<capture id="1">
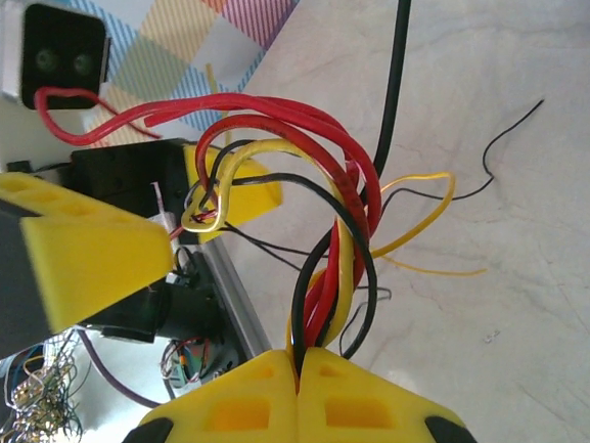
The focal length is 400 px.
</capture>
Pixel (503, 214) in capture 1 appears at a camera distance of 27.8 centimeters.
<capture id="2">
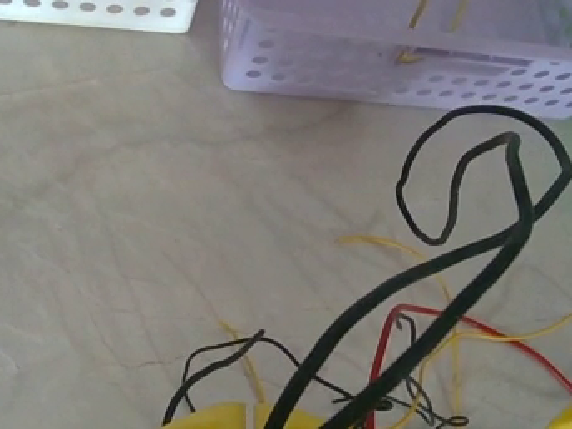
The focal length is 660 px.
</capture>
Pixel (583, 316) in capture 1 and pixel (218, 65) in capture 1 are 59.3 centimeters apart.
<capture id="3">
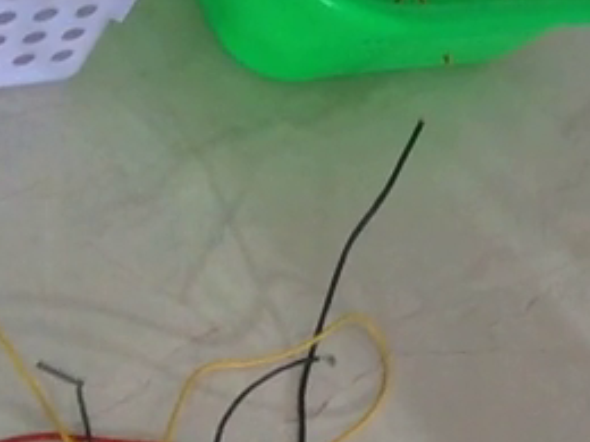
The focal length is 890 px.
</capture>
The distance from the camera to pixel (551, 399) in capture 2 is 36.4 centimeters.
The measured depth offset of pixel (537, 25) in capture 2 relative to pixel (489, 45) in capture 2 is 13.0 centimeters.
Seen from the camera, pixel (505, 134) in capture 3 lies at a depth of 49.7 centimeters.
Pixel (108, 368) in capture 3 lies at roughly 33.2 centimeters from the camera.
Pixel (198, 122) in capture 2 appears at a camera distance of 36.6 centimeters.
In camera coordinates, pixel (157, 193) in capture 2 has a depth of 34.3 centimeters.
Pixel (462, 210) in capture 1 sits 30.2 centimeters from the camera.
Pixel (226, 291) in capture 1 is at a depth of 47.5 centimeters.
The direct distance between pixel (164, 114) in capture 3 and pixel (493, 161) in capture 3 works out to 18.6 centimeters.
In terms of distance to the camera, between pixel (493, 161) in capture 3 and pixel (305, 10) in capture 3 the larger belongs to pixel (493, 161) in capture 3.
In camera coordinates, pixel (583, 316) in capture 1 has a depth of 22.8 centimeters.
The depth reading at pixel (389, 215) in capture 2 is 37.9 centimeters.
